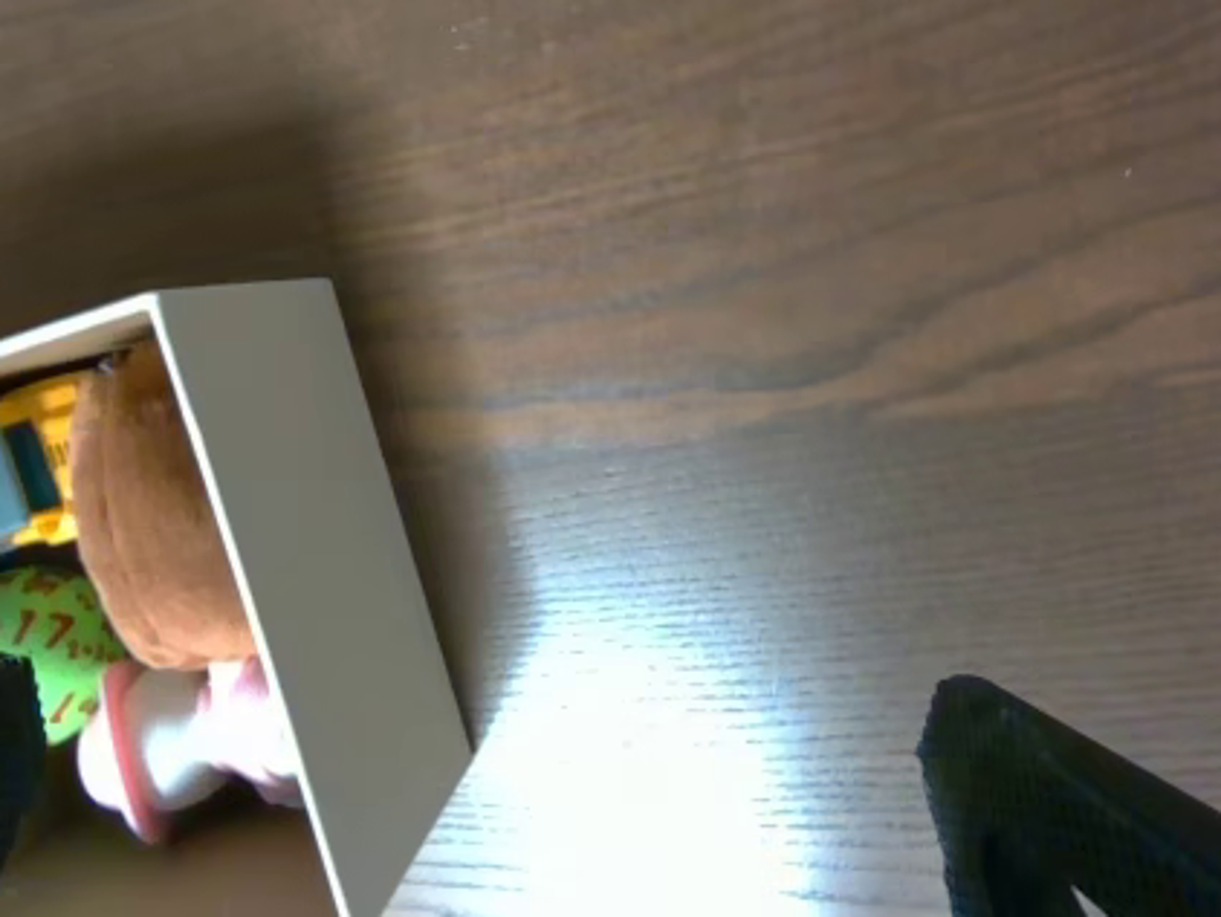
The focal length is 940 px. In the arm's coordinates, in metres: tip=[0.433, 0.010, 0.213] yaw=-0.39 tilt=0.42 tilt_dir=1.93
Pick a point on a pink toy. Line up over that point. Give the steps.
Pink toy: at (189, 727)
Where the gripper would land: (676, 420)
Error right in the picture ≈ -0.161 m
Error up in the picture ≈ -0.111 m
Picture right, in the arm's axes = (cos(yaw), sin(yaw)) = (cos(-0.39), sin(-0.39)) = (0.925, -0.380)
Picture up, in the arm's axes = (-sin(yaw), cos(yaw)) = (0.380, 0.925)
Move = error right * picture right + error up * picture up = -0.161 * (0.925, -0.380) + (-0.111) * (0.380, 0.925) = (-0.191, -0.041) m
Target = tip + move = (0.433, 0.010) + (-0.191, -0.041) = (0.242, -0.031) m
Length of the move = sqrt((-0.191)^2 + (-0.041)^2) = 0.195 m
Lined up to begin with (within 0.02 m)? 0.195 >= 0.02, so no
